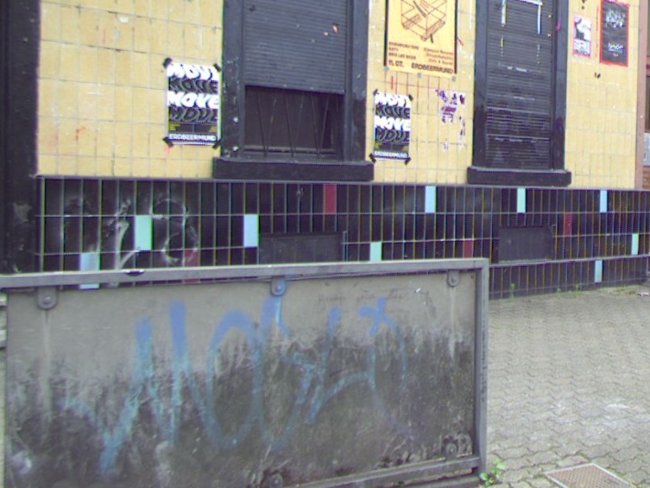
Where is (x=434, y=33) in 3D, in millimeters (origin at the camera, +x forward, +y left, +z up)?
(8033, -1044, 1929)

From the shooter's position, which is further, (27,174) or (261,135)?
(261,135)

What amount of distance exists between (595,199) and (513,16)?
2.23 m

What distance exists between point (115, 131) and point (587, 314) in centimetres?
442

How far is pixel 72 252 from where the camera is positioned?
21.0 ft

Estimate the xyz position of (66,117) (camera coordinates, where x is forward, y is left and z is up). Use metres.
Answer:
(6.44, 1.78, 0.87)

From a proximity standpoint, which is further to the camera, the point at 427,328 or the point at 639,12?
the point at 639,12

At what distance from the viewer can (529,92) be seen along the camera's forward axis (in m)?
8.92

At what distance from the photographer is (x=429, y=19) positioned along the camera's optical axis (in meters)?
8.04

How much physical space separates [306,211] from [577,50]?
3.95 meters

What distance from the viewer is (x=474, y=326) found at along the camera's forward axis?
7.07 m

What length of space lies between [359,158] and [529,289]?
2442mm

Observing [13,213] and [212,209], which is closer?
[13,213]

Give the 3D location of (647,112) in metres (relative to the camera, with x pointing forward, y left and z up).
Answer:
(10.01, -3.96, 1.55)

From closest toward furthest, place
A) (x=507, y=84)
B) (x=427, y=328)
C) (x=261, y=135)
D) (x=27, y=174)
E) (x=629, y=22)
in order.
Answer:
(x=27, y=174) < (x=427, y=328) < (x=261, y=135) < (x=507, y=84) < (x=629, y=22)

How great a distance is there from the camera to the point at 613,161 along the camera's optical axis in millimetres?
9729

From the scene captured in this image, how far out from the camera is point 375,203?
7.74 metres

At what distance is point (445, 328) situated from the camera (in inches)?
274

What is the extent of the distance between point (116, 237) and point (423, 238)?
9.22 feet

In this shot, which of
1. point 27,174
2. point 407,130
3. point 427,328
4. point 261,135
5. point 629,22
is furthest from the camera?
point 629,22

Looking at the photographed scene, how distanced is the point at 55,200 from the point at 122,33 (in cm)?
128

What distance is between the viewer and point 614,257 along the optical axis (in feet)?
31.5

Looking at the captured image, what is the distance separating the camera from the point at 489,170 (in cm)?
848
